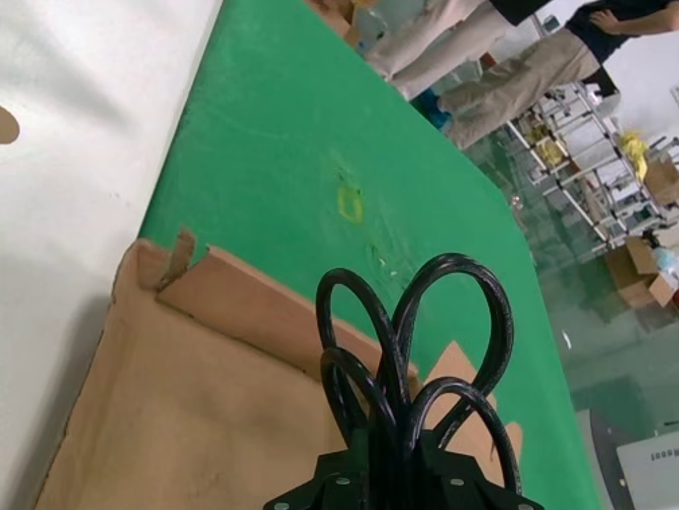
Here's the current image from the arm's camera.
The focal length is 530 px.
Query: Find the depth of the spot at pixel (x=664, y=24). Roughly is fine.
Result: 2.1 m
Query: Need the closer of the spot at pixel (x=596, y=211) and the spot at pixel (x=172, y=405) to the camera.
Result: the spot at pixel (x=172, y=405)
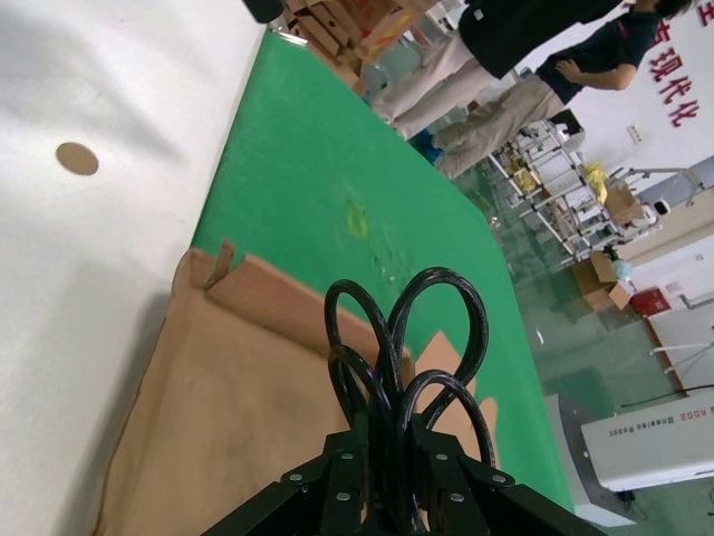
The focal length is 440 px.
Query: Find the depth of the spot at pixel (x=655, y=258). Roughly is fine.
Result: 5.8 m
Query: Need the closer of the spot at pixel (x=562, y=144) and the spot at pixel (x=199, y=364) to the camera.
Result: the spot at pixel (x=199, y=364)
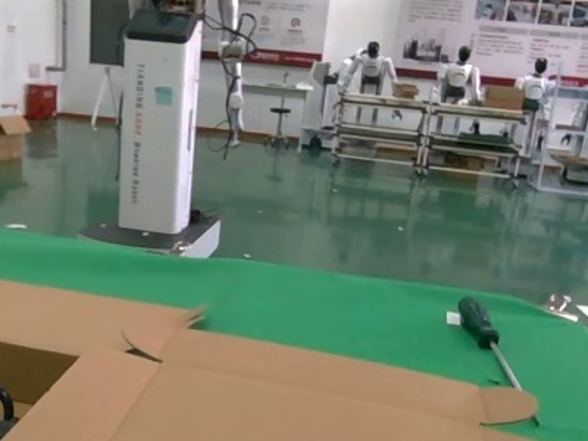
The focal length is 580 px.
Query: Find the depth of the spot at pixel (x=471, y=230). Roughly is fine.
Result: 4.4 m
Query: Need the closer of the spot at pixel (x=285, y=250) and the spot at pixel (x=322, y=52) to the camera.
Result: the spot at pixel (x=285, y=250)
